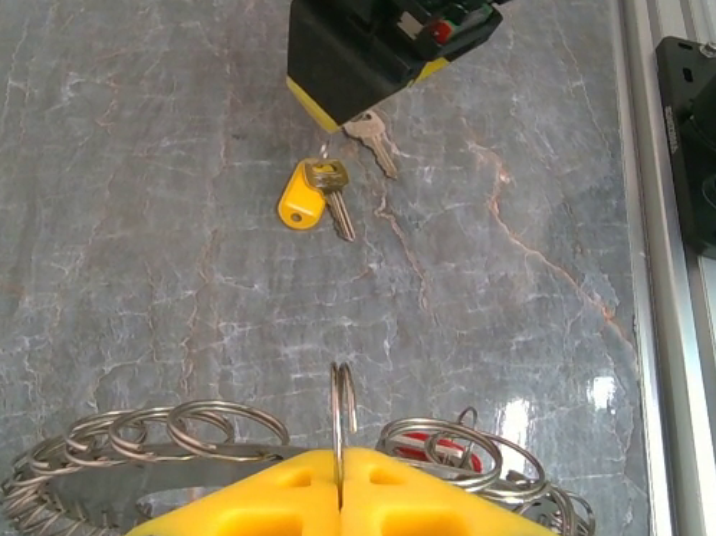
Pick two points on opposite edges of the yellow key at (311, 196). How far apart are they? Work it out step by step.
True size ~ 2.3 cm
Edge pixels: (286, 186), (326, 203)
Size in the image = sqrt((326 - 286)**2 + (203 - 186)**2) = 43 px
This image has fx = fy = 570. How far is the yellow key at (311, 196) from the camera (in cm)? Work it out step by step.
Depth = focal length * true size / size in the image = 570 * 2.3 / 43 = 30.5 cm
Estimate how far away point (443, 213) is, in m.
0.310
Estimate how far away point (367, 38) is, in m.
0.233
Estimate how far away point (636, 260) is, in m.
0.311
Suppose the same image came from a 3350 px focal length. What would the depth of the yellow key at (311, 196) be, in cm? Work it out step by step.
Depth = focal length * true size / size in the image = 3350 * 2.3 / 43 = 179.2 cm
